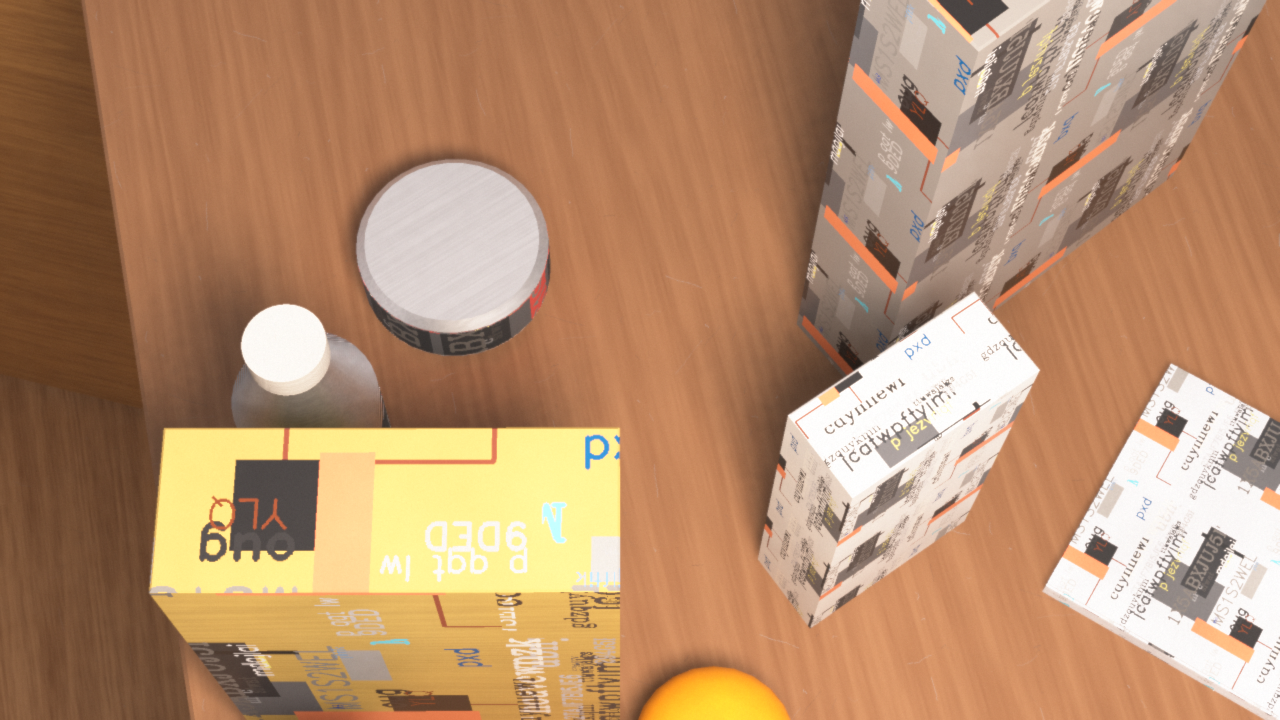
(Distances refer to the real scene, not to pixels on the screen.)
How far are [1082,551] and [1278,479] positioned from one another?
9.4 centimetres

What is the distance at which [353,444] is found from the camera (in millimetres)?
695

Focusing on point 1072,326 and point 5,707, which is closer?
point 1072,326

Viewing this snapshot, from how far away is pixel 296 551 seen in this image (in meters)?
0.680

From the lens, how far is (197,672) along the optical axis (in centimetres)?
86.7

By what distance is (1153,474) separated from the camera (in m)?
0.894

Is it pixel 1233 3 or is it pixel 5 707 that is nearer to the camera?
pixel 1233 3

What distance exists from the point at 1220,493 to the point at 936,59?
0.318 metres

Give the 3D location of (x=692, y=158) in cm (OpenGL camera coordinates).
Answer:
(2.5, 9.4, -96.2)

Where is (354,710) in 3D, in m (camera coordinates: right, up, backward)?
(-0.116, -0.142, -0.836)

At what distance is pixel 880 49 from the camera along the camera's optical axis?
0.690 m

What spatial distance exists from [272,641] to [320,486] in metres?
0.077

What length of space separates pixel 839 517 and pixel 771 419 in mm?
174

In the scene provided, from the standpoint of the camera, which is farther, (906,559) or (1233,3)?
(906,559)

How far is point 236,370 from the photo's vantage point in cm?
92.0

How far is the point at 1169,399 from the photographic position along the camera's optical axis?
90.7 cm

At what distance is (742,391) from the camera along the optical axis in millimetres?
918
